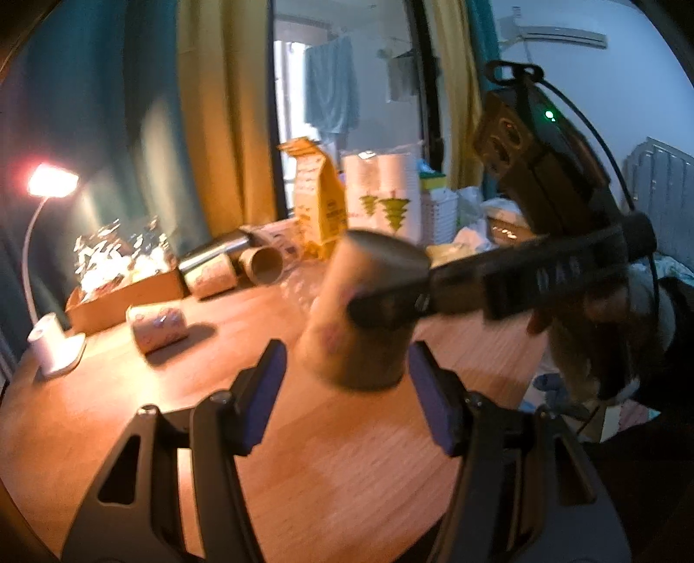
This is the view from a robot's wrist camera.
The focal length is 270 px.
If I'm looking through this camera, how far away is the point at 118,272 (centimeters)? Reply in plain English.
About 36.1 cm from the camera.
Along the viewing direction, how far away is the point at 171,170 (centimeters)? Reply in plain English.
39.5 cm from the camera.
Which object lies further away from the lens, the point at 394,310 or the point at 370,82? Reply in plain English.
It would be the point at 370,82.
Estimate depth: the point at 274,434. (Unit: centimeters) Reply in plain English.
It's about 20.2 cm away.
